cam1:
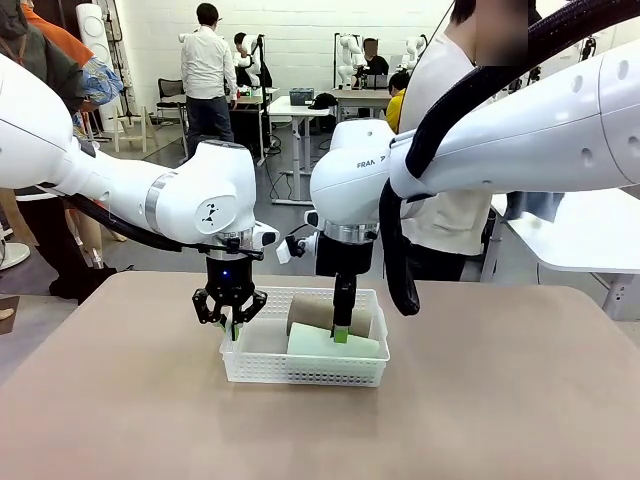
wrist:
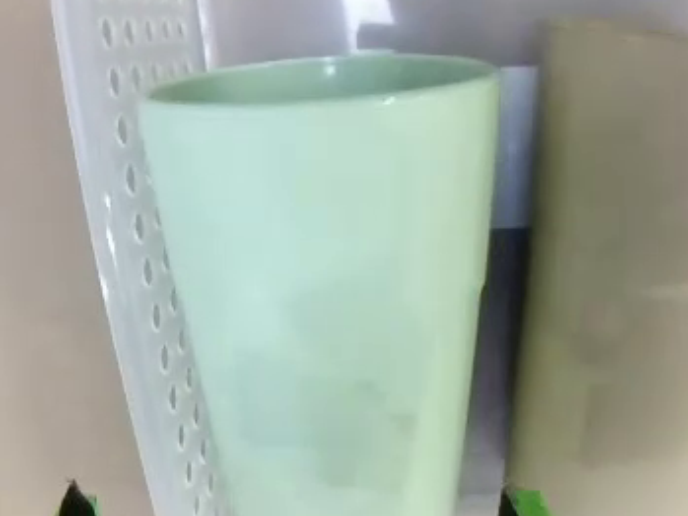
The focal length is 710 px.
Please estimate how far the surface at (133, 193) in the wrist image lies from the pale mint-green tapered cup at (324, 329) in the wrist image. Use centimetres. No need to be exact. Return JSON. {"answer_cm": 6}
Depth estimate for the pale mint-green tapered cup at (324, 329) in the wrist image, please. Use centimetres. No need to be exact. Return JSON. {"answer_cm": 14}
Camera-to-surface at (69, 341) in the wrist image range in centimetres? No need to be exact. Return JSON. {"answer_cm": 25}
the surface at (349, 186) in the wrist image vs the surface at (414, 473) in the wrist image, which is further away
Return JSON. {"answer": "surface at (414, 473) in the wrist image"}
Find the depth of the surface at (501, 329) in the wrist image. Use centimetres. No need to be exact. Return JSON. {"answer_cm": 23}
